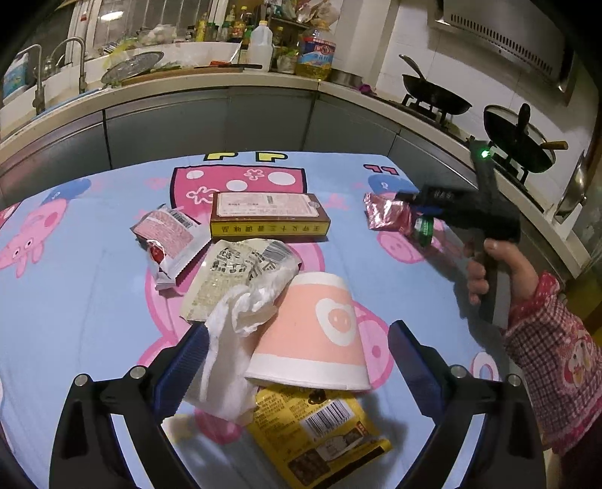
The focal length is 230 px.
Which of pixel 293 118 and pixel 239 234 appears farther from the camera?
pixel 293 118

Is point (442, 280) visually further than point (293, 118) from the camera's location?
No

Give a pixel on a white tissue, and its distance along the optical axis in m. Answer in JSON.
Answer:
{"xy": [233, 345], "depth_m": 0.129}

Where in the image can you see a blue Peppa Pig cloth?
[75,301]

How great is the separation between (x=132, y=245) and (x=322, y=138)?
0.84 metres

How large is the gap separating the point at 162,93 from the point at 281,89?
42.2 cm

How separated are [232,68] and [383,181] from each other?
620mm

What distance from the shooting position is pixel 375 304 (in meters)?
0.22

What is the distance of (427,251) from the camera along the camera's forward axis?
11.51 inches

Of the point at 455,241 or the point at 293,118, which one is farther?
the point at 293,118

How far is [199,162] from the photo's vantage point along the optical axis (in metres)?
0.33

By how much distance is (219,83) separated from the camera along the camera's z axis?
50.2cm

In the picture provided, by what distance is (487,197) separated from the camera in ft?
0.59

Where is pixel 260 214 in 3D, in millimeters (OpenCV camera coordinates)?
(-37, -44, 224)

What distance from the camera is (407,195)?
0.944ft

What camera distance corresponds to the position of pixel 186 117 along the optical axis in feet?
1.72

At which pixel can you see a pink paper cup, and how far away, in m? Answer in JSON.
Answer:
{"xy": [316, 334], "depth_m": 0.142}

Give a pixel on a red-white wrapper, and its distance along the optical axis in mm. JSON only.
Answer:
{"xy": [169, 240], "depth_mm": 191}

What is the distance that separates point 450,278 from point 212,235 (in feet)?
1.00

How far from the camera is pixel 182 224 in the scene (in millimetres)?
209

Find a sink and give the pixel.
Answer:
[56,75]

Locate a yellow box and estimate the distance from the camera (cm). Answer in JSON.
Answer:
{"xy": [267, 218], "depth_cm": 22.4}

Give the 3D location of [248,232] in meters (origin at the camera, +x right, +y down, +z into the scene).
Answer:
(-0.048, -0.025, 0.225)
